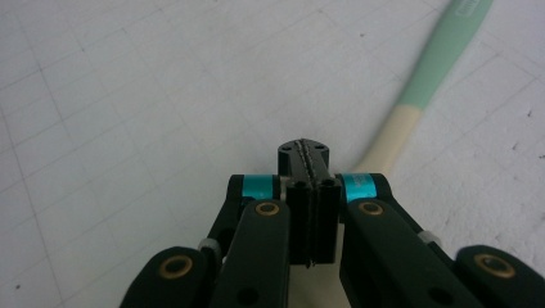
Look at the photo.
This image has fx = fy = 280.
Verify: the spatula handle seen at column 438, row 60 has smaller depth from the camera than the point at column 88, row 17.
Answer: yes
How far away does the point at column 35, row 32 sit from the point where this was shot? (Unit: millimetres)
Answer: In camera coordinates, the point at column 35, row 32 has a depth of 159 millimetres.
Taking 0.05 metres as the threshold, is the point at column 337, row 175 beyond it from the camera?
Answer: yes
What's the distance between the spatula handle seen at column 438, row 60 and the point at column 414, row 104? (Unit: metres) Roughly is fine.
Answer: Straight-line distance, the spatula handle seen at column 438, row 60 to the point at column 414, row 104: 0.03 metres.
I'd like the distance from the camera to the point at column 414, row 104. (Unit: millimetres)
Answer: The point at column 414, row 104 lies at roughly 121 millimetres from the camera.
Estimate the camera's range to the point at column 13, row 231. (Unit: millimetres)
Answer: Seen from the camera, the point at column 13, row 231 lies at a depth of 113 millimetres.
